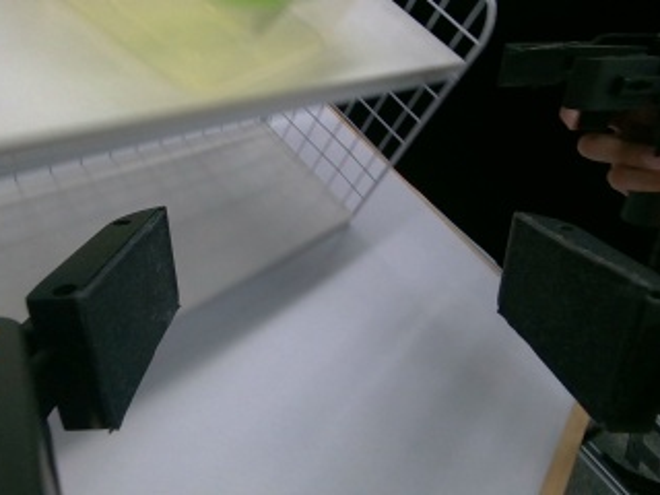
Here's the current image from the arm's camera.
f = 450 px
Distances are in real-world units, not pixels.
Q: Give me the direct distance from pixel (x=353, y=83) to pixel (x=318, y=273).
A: 21.1 centimetres
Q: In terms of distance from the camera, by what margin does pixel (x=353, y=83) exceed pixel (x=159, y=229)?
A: 16.9 centimetres
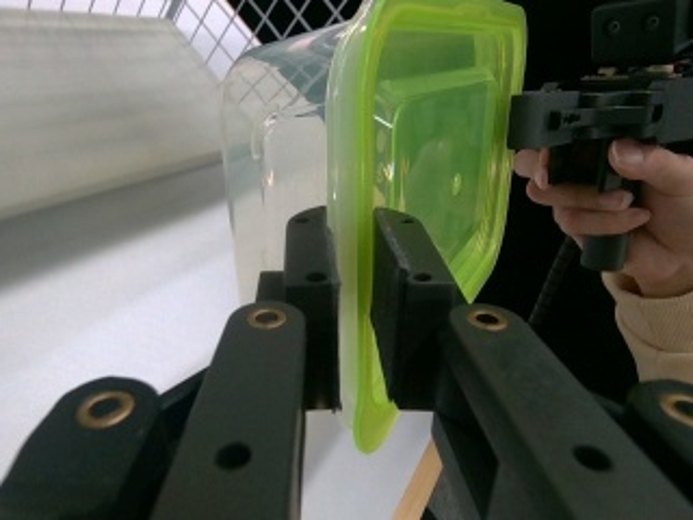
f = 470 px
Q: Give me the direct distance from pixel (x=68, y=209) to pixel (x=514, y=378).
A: 30.1 centimetres
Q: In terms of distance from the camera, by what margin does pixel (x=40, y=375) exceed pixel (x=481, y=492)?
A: 16.0 centimetres
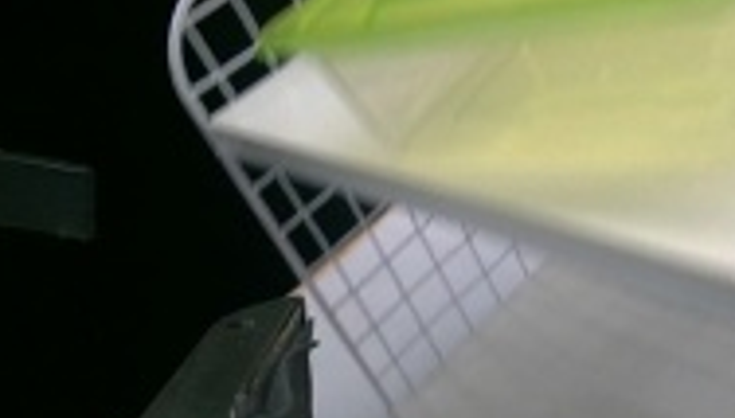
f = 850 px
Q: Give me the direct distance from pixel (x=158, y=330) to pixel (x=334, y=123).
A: 98.8 centimetres
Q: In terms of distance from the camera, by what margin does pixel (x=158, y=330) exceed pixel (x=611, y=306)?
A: 78.2 centimetres
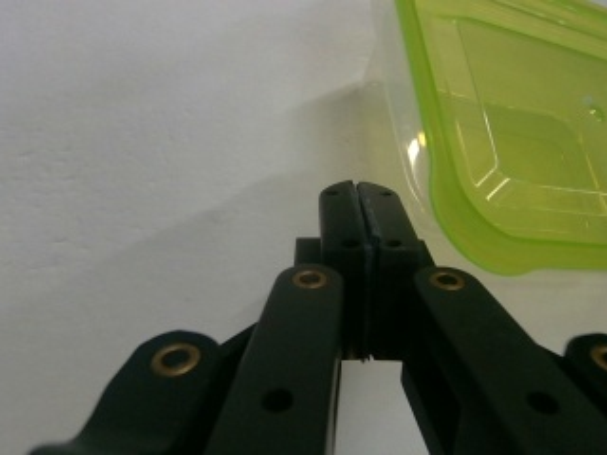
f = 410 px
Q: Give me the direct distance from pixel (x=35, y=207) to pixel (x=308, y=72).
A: 10.4 centimetres
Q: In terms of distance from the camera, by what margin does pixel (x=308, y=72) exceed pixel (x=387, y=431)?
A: 4.5 centimetres
